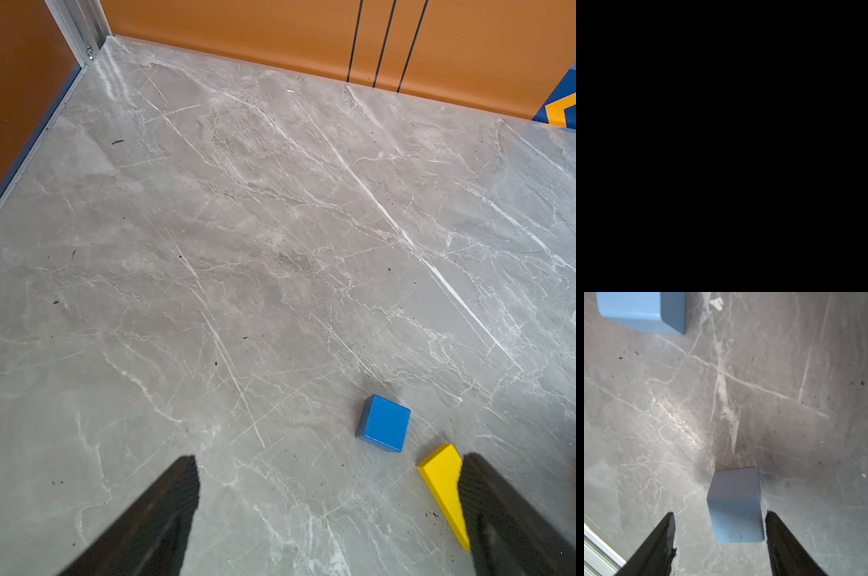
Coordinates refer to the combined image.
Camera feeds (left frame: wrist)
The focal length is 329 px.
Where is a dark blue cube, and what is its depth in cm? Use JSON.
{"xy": [383, 422], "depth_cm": 24.2}
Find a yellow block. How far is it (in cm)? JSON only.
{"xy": [444, 485], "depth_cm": 24.4}
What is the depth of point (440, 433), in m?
0.273
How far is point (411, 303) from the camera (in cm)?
31.7
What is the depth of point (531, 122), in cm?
46.6
